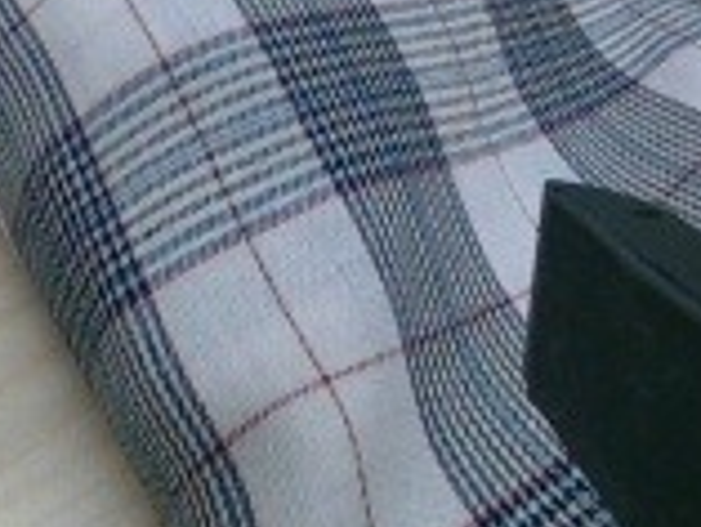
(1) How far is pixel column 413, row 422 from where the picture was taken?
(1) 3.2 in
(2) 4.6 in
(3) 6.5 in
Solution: (3) 6.5 in
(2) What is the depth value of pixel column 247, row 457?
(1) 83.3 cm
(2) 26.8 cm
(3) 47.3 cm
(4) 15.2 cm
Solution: (4) 15.2 cm
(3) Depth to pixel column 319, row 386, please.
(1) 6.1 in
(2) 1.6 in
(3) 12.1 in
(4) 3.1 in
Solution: (1) 6.1 in
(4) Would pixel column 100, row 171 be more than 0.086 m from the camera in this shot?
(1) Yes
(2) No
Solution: (1) Yes
